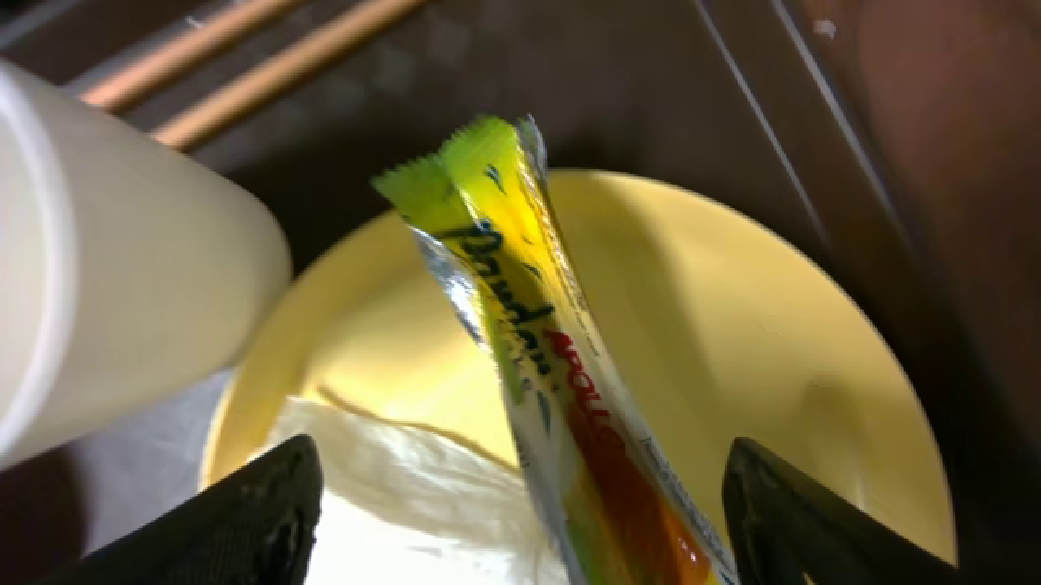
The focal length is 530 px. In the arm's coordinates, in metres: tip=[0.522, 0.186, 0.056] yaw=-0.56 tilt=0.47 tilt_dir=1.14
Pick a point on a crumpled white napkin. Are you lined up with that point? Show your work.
Crumpled white napkin: pixel (399, 478)
Where the gripper would land: (518, 466)
Offset right in the image ≈ -0.037 m
Offset up in the image ≈ -0.018 m
Image right, in the arm's axes = (cos(yaw), sin(yaw)) = (cos(-0.56), sin(-0.56)) = (0.847, -0.531)
Image up, in the arm's axes = (-sin(yaw), cos(yaw)) = (0.531, 0.847)
Move = offset right × image right + offset up × image up = -0.037 × (0.847, -0.531) + (-0.018) × (0.531, 0.847) = (-0.041, 0.004) m
New position = tip + move = (0.522, 0.186) + (-0.041, 0.004) = (0.481, 0.190) m
Distance to move = √((-0.041)² + 0.004²) = 0.041 m
Lined up (within 0.02 m)? 0.041 ≥ 0.02, so no
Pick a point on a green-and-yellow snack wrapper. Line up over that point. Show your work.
Green-and-yellow snack wrapper: pixel (545, 374)
Where the gripper would land: (518, 466)
Offset right in the image ≈ 0.005 m
Offset up in the image ≈ 0.018 m
Image right, in the arm's axes = (cos(yaw), sin(yaw)) = (cos(-0.56), sin(-0.56)) = (0.847, -0.531)
Image up, in the arm's axes = (-sin(yaw), cos(yaw)) = (0.531, 0.847)
Move = offset right × image right + offset up × image up = 0.005 × (0.847, -0.531) + 0.018 × (0.531, 0.847) = (0.014, 0.013) m
New position = tip + move = (0.522, 0.186) + (0.014, 0.013) = (0.536, 0.199) m
Distance to move = √(0.014² + 0.013²) = 0.019 m
Already lined up (within 0.02 m)? 0.019 < 0.02, so yes
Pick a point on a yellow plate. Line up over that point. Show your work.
Yellow plate: pixel (749, 325)
Where the gripper would land: (518, 466)
Offset right in the image ≈ 0.060 m
Offset up in the image ≈ 0.027 m
Image right, in the arm's axes = (cos(yaw), sin(yaw)) = (cos(-0.56), sin(-0.56)) = (0.847, -0.531)
Image up, in the arm's axes = (-sin(yaw), cos(yaw)) = (0.531, 0.847)
Move = offset right × image right + offset up × image up = 0.060 × (0.847, -0.531) + 0.027 × (0.531, 0.847) = (0.065, -0.009) m
New position = tip + move = (0.522, 0.186) + (0.065, -0.009) = (0.587, 0.177) m
Distance to move = √(0.065² + (-0.009)²) = 0.066 m
Already lined up (within 0.02 m)? 0.066 ≥ 0.02, so no
